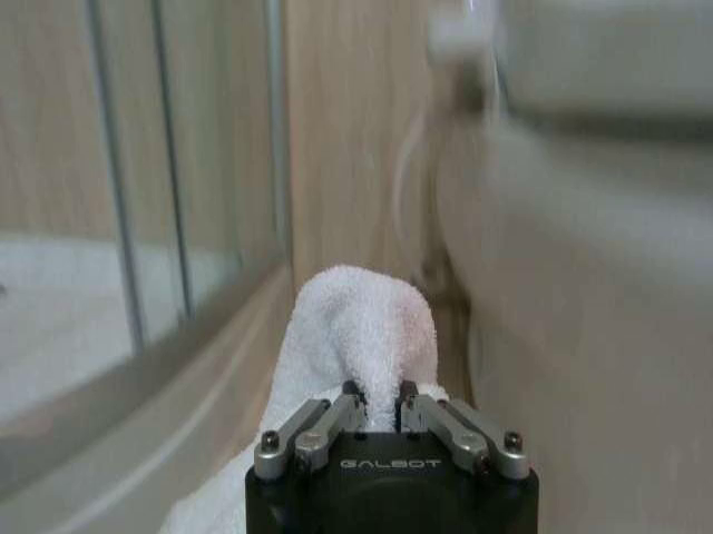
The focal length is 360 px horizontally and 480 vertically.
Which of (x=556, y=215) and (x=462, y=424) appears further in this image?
(x=556, y=215)

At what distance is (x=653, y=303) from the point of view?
0.215m

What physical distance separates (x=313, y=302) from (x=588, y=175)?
196mm

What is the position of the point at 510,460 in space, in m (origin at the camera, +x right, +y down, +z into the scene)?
(0.050, 0.047, 0.121)

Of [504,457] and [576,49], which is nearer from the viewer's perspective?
[504,457]

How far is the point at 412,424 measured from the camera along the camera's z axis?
0.531 feet

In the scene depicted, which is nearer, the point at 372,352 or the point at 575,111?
the point at 372,352

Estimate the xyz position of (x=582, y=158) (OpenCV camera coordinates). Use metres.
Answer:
(0.152, -0.061, 0.247)

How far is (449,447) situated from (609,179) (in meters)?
0.186

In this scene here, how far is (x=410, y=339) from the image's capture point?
0.201 metres

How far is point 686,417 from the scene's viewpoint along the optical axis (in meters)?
0.227

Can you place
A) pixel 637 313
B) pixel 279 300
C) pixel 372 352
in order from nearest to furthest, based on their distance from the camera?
pixel 372 352 → pixel 637 313 → pixel 279 300

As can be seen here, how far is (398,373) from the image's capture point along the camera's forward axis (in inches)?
7.27

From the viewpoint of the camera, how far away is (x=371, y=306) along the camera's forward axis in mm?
204

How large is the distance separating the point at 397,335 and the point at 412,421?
0.134 feet

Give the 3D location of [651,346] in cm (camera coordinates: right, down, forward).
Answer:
(18.3, 3.3, 22.6)

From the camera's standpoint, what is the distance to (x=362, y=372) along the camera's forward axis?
0.186 meters

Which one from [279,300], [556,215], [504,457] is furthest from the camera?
[279,300]

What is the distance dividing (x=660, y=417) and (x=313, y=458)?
24.8 cm

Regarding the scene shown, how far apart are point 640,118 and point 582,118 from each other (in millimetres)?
37

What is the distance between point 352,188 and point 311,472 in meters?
0.669

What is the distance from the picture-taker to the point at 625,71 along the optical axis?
0.207m

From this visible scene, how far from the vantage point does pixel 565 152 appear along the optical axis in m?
0.259
